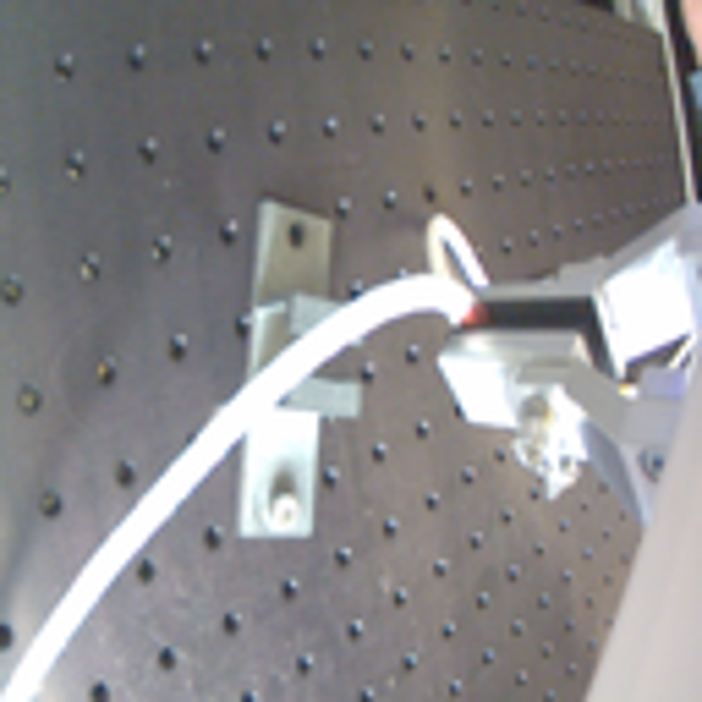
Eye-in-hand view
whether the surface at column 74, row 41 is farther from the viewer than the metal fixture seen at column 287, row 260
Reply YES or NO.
NO

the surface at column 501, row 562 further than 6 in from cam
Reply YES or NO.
YES

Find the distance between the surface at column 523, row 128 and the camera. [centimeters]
The camera is 29.6 cm from the surface at column 523, row 128.

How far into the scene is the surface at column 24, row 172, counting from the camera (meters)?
Approximately 0.154 m.

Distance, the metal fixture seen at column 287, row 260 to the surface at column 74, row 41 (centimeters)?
My estimate is 9.2 cm.

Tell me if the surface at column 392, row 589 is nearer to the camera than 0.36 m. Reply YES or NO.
YES

